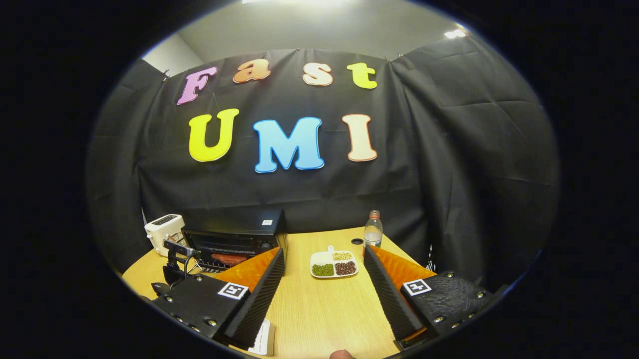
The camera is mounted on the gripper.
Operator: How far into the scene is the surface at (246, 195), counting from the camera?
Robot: roughly 714 mm
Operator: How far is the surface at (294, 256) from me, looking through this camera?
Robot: roughly 539 mm
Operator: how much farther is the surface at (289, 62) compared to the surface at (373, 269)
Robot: roughly 583 mm
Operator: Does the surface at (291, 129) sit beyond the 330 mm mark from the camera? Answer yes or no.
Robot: yes
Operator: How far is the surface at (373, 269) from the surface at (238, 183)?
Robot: roughly 749 mm
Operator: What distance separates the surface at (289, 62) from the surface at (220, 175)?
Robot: roughly 835 mm
